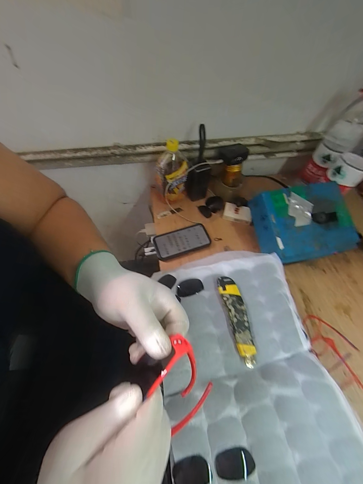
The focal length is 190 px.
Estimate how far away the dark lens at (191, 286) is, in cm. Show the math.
Edge pixels: (176, 291), (203, 284)
True span parallel to the image plane ≈ 5.7 cm
Span in the image = √((203 - 176)² + (291 - 284)²) = 28 px
Distance from the camera = focal length × true span / span in the image = 190 × 5.7 / 28 = 38.7 cm
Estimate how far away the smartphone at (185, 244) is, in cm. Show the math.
Edge pixels: (155, 250), (208, 234)
True span parallel to the image plane ≈ 16.3 cm
Span in the image = √((208 - 155)² + (250 - 234)²) = 55 px
Distance from the camera = focal length × true span / span in the image = 190 × 16.3 / 55 = 56.3 cm
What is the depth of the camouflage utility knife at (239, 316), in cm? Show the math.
Edge pixels: (223, 276), (253, 367)
True span parallel to the image plane ≈ 18.1 cm
Span in the image = √((253 - 223)² + (367 - 276)²) = 96 px
Distance from the camera = focal length × true span / span in the image = 190 × 18.1 / 96 = 35.8 cm
